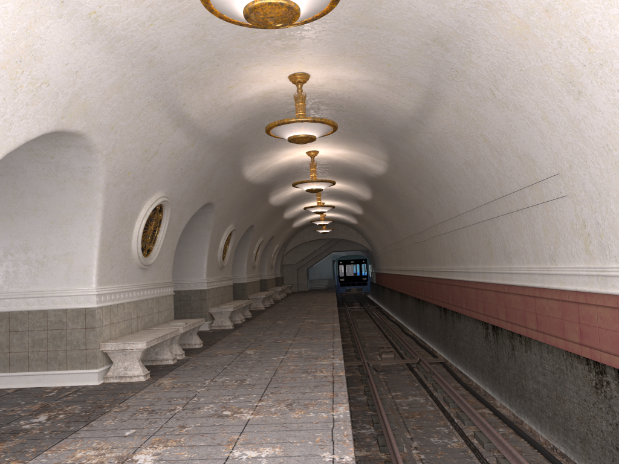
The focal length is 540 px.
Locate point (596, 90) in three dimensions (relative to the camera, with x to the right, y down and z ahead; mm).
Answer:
(2260, -1117, 4223)

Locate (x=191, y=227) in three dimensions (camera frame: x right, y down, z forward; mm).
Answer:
(-2760, -106, 12583)

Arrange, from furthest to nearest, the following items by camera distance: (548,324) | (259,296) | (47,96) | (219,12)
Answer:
(259,296) → (548,324) → (47,96) → (219,12)

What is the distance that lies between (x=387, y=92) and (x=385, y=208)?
9581 millimetres

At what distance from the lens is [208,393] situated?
5974mm

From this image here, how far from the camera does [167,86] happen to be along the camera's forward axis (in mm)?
6265

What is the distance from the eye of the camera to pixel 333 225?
31.4m

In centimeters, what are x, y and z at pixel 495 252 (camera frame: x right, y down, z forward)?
(286, 31, 822)

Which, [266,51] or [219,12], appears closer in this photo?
[219,12]

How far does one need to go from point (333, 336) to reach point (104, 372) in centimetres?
464

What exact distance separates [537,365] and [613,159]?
11.8ft

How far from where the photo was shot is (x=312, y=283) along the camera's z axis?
51796mm

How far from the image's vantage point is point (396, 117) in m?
8.44

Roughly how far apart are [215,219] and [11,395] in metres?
6.67

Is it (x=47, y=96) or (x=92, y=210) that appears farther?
(x=92, y=210)

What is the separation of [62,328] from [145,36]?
390cm

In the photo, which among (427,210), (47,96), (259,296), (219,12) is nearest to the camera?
(219,12)

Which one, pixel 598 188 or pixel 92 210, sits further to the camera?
pixel 92 210

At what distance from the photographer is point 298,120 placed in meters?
6.91

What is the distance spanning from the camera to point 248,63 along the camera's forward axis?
6.69 m

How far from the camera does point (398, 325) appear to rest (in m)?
20.4

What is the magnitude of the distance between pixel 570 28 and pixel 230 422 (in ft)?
13.9

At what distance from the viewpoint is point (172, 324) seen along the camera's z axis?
29.7 feet
